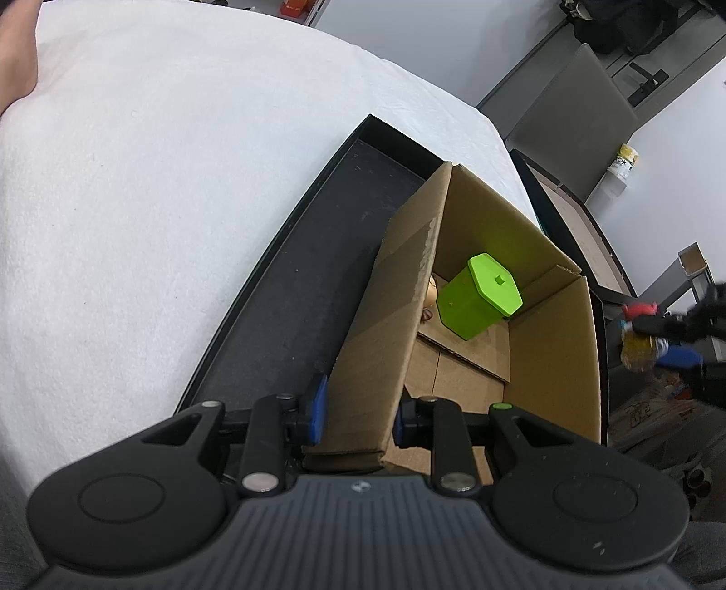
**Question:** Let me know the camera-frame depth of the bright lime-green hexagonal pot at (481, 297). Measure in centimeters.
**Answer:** 22.6

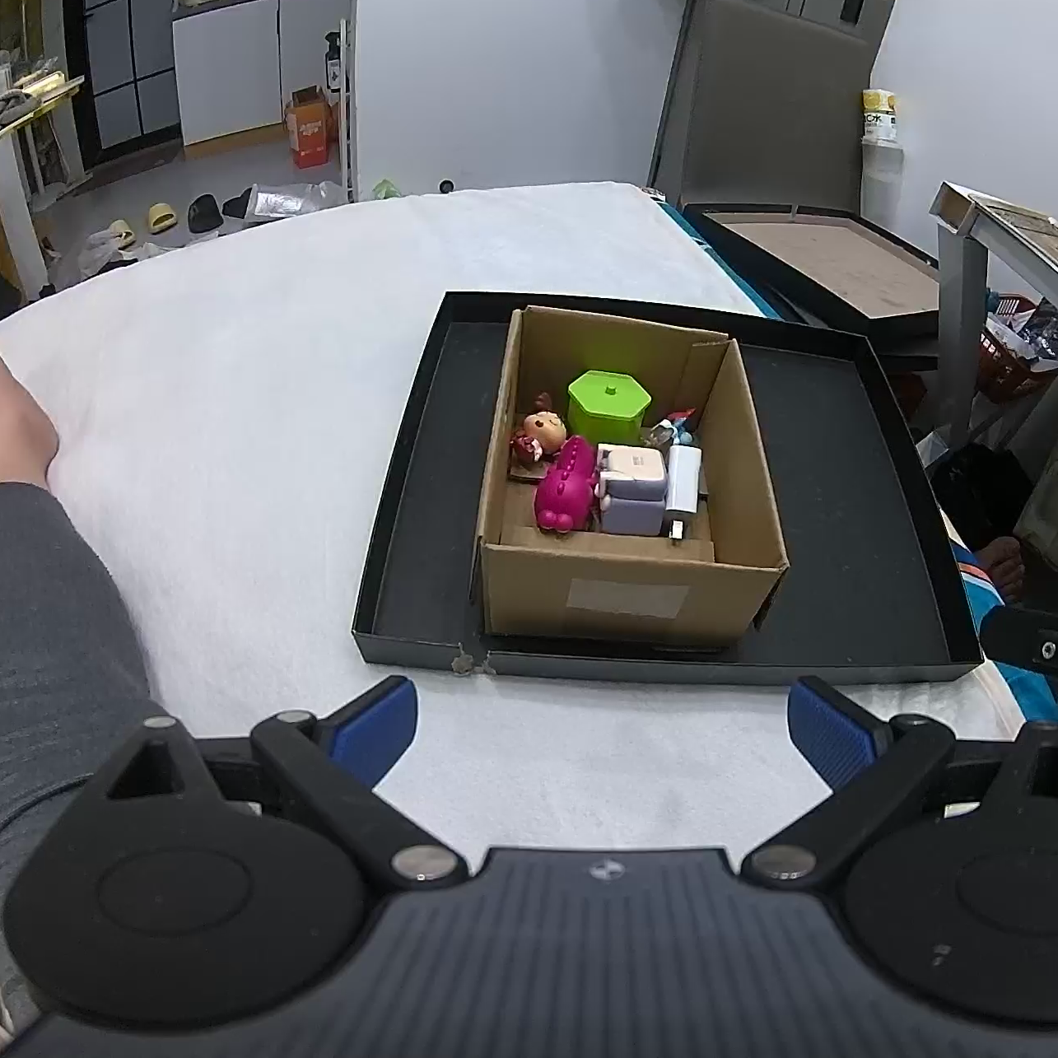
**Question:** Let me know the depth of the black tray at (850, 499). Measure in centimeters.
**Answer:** 46.0

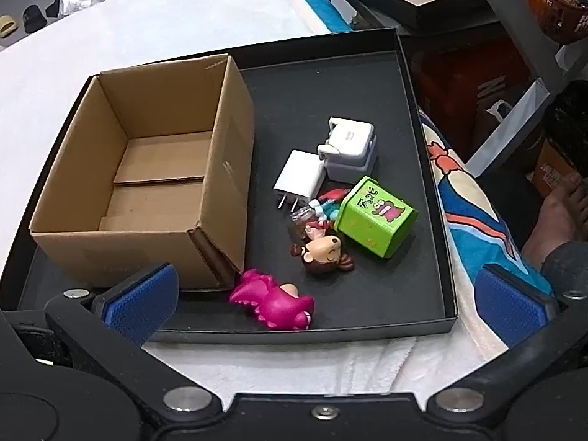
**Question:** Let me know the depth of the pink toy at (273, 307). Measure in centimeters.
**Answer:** 32.0

